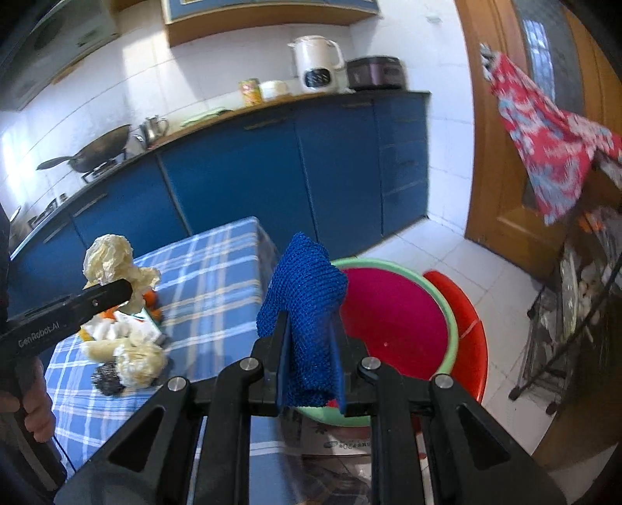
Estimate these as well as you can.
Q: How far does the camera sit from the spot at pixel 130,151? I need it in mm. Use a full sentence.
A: Measured from the camera, the spot at pixel 130,151 is 845 mm away.
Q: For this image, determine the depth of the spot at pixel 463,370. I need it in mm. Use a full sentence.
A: The range from the camera to the spot at pixel 463,370 is 255 mm.
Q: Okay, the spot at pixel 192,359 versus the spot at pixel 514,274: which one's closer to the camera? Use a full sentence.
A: When the spot at pixel 192,359 and the spot at pixel 514,274 are compared by distance to the camera, the closer is the spot at pixel 192,359.
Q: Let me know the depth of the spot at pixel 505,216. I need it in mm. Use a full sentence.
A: In camera coordinates, the spot at pixel 505,216 has a depth of 844 mm.
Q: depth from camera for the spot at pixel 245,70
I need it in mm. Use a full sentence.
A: Seen from the camera, the spot at pixel 245,70 lies at a depth of 933 mm.
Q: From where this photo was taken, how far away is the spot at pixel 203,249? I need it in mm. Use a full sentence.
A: The estimated depth of the spot at pixel 203,249 from the camera is 467 mm.
